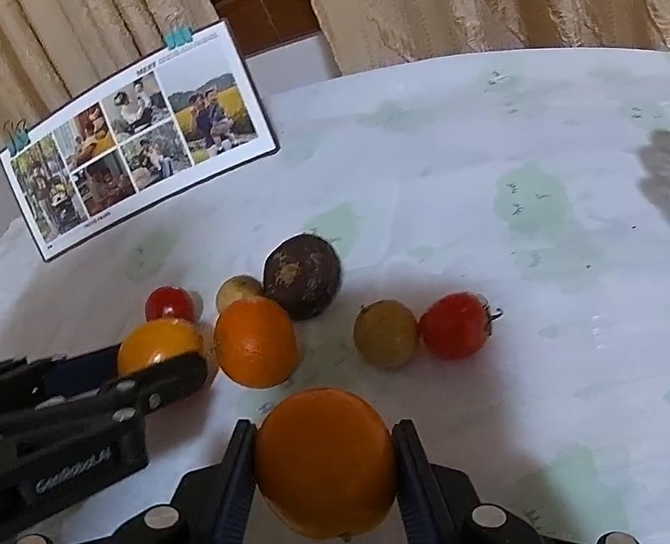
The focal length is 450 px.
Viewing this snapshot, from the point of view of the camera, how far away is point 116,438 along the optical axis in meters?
0.114

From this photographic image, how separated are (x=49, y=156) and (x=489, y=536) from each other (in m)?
0.506

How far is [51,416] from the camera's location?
0.398 ft

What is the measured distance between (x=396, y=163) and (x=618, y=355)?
21.3 cm

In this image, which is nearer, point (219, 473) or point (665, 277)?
point (219, 473)

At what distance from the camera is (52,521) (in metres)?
0.162

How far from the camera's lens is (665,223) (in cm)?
18.8

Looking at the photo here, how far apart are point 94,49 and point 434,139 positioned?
2.153 ft

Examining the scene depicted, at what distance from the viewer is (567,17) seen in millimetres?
480

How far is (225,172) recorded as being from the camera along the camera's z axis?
1.380 feet

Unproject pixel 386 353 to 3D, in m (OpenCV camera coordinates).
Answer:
(0.020, 0.031, 0.170)

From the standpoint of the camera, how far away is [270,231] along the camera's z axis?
0.984 feet

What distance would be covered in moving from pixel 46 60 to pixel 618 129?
92.5 cm

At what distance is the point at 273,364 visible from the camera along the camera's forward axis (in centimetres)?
17.6

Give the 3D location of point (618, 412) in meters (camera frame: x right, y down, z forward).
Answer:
(0.100, 0.046, 0.129)

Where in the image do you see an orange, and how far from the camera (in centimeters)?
(324, 464), 9.5 centimeters

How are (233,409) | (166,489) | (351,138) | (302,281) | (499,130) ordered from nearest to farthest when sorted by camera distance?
1. (166,489)
2. (233,409)
3. (302,281)
4. (499,130)
5. (351,138)

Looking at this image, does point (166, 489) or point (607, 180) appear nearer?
point (166, 489)
